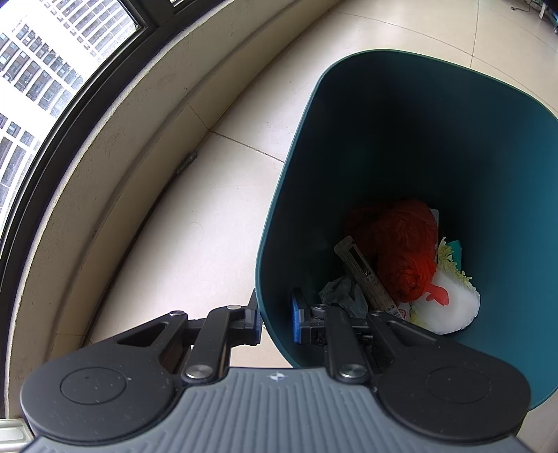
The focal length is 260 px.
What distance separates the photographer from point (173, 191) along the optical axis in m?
0.523

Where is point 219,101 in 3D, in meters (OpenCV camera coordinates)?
(-0.132, -0.295, 0.527)

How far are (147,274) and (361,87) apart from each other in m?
0.499

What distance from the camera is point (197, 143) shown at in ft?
1.779

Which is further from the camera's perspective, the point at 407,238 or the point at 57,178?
the point at 57,178

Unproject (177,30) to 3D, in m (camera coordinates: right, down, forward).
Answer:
(-0.201, -0.407, 0.379)

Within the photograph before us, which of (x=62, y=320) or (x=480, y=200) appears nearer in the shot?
(x=480, y=200)

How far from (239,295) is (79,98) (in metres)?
0.469

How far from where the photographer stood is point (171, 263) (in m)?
0.477

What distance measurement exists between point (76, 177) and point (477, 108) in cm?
55.7

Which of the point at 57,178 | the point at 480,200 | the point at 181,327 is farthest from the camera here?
the point at 57,178

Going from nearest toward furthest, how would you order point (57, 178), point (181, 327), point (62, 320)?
point (181, 327) < point (57, 178) < point (62, 320)

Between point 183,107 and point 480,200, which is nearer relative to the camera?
point 480,200

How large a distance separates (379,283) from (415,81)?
0.227 meters

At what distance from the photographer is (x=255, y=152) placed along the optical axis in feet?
1.637

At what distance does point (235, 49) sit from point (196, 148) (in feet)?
0.821

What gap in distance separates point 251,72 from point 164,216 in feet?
1.313

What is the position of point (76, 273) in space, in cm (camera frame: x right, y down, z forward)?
(-42.2, 8.8, 42.2)

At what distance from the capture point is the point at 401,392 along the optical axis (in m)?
0.048

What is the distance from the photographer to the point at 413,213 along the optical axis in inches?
11.19

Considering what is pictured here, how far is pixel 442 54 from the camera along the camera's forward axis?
465 millimetres

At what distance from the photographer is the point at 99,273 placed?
470 millimetres

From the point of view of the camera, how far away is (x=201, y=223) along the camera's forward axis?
0.484 m
